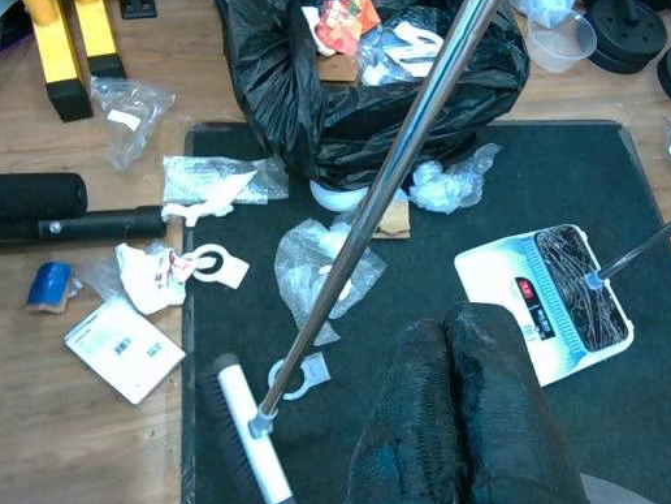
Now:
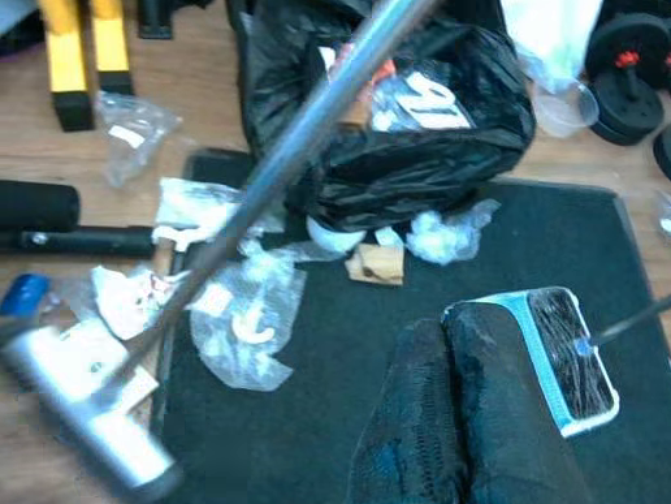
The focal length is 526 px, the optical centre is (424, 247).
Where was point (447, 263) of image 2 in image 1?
[453, 211]
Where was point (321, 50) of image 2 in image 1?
[304, 9]
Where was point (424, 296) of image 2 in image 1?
[432, 246]
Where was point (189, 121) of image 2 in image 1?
[183, 98]
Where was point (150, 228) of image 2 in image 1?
[158, 207]
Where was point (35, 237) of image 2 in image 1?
[51, 226]
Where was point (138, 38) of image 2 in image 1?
[122, 19]
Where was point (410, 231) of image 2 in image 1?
[412, 183]
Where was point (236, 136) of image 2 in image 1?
[231, 107]
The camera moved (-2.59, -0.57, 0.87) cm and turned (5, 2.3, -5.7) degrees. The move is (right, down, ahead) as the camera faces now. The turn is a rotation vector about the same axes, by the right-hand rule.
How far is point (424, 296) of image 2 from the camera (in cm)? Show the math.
In image 1: (432, 246)
Lens distortion: small
With the camera's turn undone = (432, 246) rotated by (-5, -2.3, 5.7) degrees = (409, 292)
Parallax in x = 409 − 424 = -15 px
Pixels from centre = 409 − 424 = -15 px
Depth = (focal length × move right − pixels from centre × move ahead) ÷ parallax = (526 × (-2.59) − (-15) × 0.87) ÷ (-15) = (-1362.34 − (-13.05)) ÷ (-15) = -1349.29 ÷ (-15) = 90.0 cm
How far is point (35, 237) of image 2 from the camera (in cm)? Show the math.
In image 1: (51, 226)
Lens distortion: small
With the camera's turn undone = (51, 226) rotated by (-5, -2.3, 5.7) degrees = (21, 233)
Parallax in x = 21 − 35 = -14 px
Pixels from centre = 21 − 424 = -403 px
Depth = (focal length × move right − pixels from centre × move ahead) ÷ parallax = (526 × (-2.59) − (-403) × 0.87) ÷ (-14) = (-1362.34 − (-350.61)) ÷ (-14) = -1011.73 ÷ (-14) = 72.3 cm
